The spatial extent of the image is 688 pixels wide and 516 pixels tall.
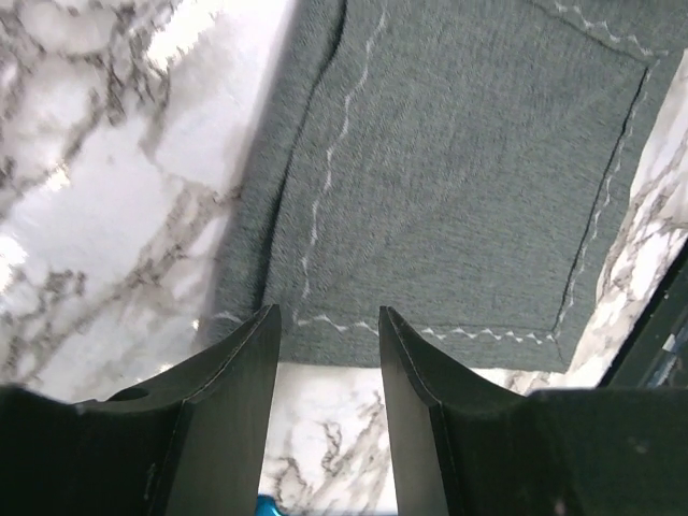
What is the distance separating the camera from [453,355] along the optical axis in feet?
0.807

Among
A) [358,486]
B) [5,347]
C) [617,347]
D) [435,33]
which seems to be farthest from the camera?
[617,347]

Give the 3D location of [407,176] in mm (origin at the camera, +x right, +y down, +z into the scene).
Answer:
(30, -42, 204)

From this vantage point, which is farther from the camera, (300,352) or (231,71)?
(300,352)

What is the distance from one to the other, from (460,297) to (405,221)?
0.061 m

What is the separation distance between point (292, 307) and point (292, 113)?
0.272 ft

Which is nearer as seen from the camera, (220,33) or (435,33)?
(220,33)

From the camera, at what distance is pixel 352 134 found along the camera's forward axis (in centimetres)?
18.6

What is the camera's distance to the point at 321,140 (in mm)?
180

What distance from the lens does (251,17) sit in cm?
15.5

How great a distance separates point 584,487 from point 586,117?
0.914 feet

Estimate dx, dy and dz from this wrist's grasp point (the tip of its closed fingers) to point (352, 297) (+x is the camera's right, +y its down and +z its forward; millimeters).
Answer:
(9, -2, 55)

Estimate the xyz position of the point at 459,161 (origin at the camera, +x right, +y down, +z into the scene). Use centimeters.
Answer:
(5.8, -5.2, 21.6)

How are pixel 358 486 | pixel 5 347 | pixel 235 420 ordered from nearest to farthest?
pixel 235 420, pixel 5 347, pixel 358 486

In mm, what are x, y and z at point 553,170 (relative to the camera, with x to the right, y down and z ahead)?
(124, -56, 252)

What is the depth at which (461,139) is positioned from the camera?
8.42 inches

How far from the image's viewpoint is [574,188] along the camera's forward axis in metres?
0.266

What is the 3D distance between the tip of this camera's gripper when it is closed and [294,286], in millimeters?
42

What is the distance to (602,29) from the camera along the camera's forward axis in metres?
0.235

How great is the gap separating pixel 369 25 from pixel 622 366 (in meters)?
0.341

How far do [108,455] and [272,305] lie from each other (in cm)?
9.9

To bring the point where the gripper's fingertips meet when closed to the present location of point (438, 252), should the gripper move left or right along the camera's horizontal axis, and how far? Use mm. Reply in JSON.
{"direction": "right", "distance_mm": 55}

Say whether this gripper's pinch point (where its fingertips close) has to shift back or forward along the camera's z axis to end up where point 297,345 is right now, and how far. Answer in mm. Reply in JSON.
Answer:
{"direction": "forward", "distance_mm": 45}

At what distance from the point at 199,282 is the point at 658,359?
0.411 metres

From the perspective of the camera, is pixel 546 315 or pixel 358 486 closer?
pixel 358 486

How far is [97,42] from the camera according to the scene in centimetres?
13.6

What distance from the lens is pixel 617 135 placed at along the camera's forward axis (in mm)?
273
